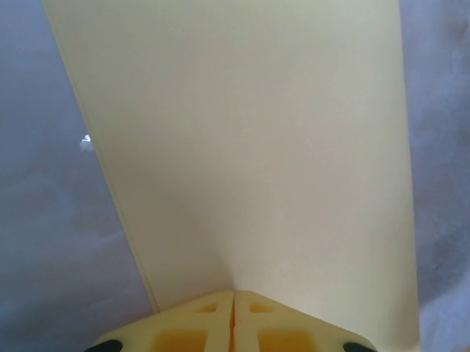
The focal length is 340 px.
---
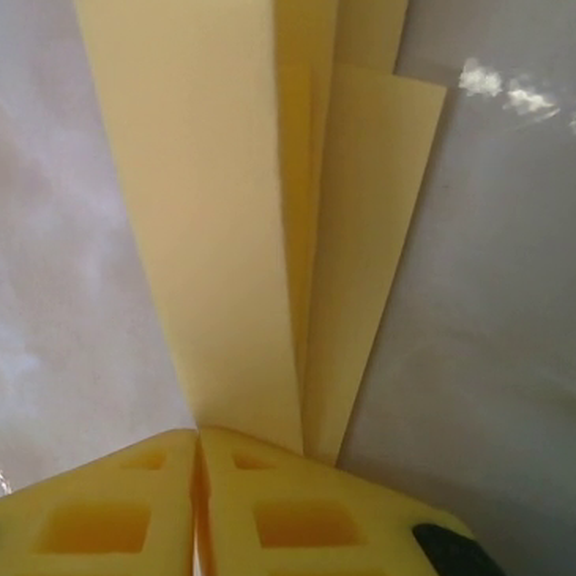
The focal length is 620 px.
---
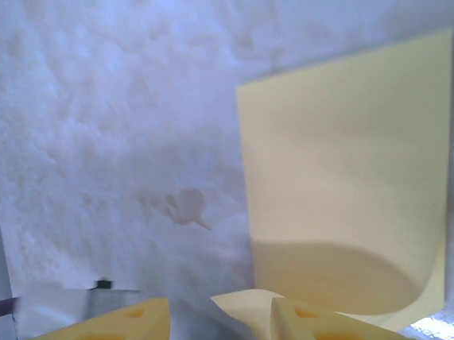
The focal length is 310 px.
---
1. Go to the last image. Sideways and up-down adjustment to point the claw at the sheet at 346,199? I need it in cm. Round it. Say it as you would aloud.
Six centimetres right / one centimetre up.
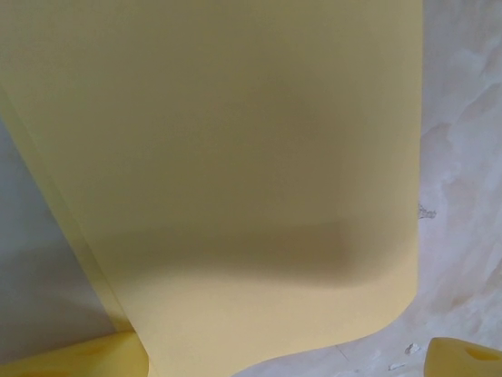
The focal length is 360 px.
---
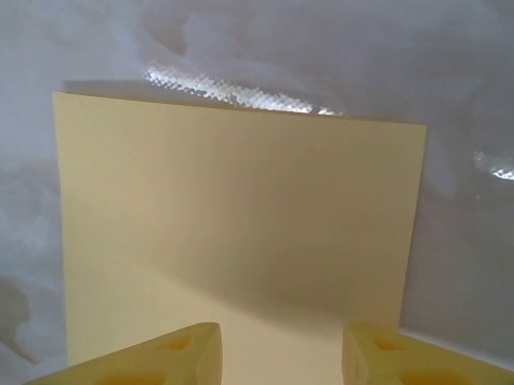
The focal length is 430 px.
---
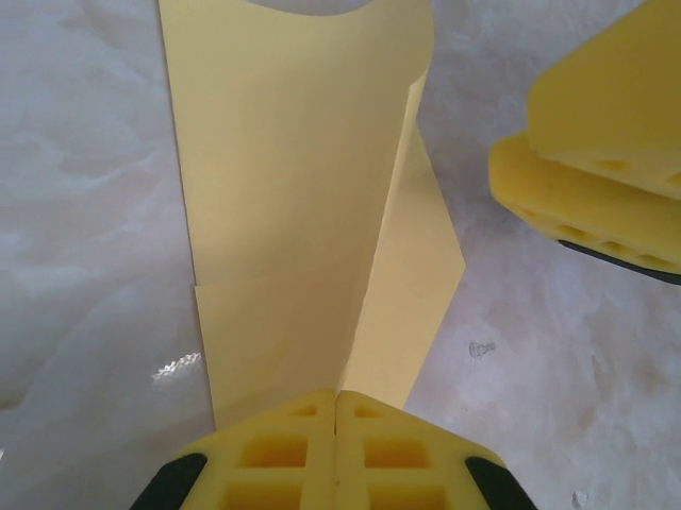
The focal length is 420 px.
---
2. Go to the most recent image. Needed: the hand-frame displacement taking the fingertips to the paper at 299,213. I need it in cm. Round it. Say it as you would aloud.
One centimetre left / three centimetres up / six centimetres forward.
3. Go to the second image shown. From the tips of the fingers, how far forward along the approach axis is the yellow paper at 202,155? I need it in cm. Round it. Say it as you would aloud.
One centimetre.
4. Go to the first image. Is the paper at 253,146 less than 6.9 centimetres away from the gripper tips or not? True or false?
True.
